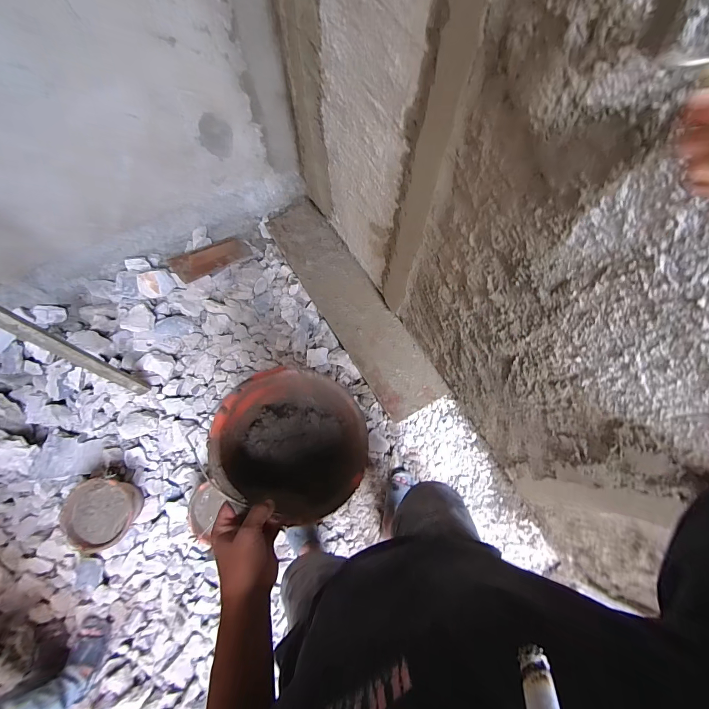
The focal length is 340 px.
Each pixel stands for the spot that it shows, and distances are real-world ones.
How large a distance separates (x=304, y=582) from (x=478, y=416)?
35.88 inches

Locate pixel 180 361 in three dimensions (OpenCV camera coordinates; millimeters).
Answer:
(-865, 35, 1675)

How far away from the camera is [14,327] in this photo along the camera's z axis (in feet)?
3.374

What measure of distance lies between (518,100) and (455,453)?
1.262 meters

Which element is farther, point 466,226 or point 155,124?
point 155,124

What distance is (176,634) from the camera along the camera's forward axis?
1277mm

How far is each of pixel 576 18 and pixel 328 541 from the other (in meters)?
1.556

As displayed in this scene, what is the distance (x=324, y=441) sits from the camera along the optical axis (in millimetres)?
627

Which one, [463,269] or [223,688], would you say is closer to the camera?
[223,688]

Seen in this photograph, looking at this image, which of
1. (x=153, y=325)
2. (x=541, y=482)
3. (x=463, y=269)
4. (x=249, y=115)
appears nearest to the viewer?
(x=463, y=269)

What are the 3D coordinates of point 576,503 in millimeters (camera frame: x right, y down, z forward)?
(667, 449, 1013)

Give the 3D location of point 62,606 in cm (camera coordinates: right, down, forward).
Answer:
(-117.4, 101.4, 135.4)

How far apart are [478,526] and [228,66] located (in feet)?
6.731

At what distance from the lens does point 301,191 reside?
195.7cm

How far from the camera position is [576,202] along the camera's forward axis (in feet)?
1.799

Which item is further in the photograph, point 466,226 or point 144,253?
point 144,253

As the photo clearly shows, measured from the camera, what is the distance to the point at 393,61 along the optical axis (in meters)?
0.779

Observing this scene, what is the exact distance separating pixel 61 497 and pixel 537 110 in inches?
81.15

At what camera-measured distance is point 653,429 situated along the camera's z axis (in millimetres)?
643

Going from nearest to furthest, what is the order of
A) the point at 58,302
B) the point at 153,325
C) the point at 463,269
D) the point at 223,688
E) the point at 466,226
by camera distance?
1. the point at 223,688
2. the point at 466,226
3. the point at 463,269
4. the point at 153,325
5. the point at 58,302

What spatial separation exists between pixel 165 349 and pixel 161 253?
1.919ft

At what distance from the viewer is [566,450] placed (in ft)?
3.047

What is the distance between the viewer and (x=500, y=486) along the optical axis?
1.436 metres
